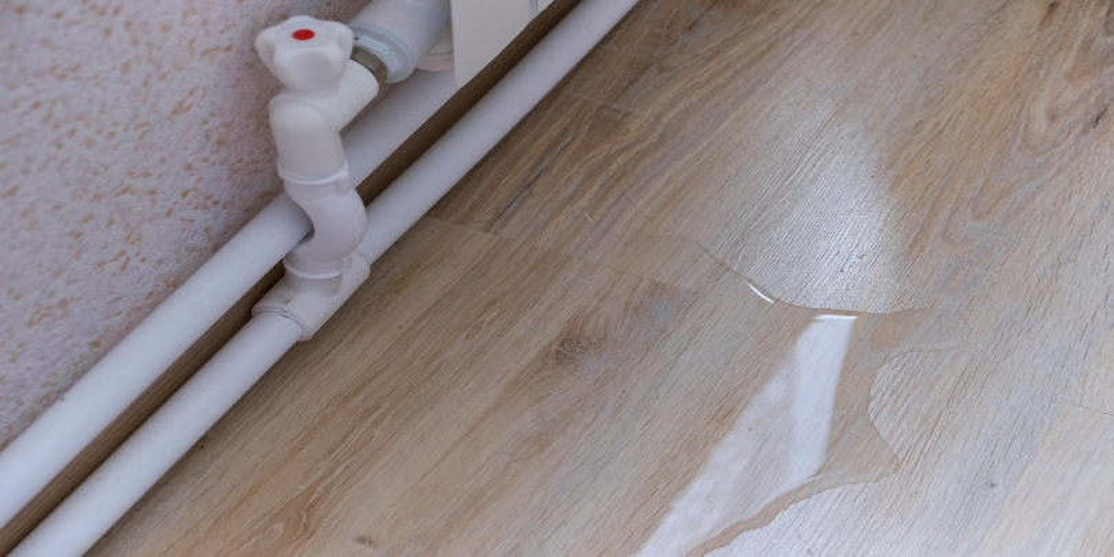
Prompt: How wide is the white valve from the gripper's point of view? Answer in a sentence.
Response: The width of the white valve is 4.7 cm.

